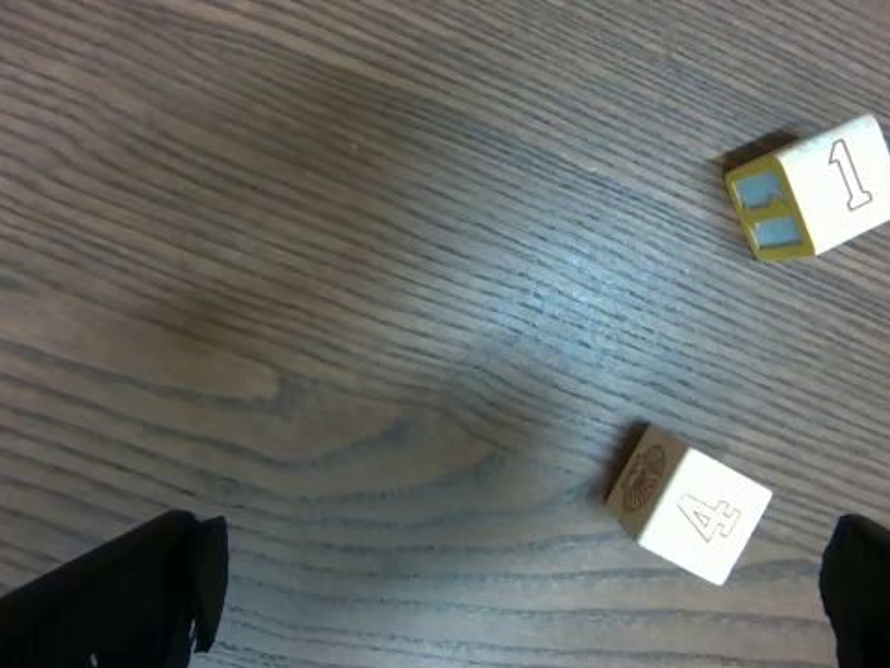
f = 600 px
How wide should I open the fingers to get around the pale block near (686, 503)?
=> 3.8 centimeters
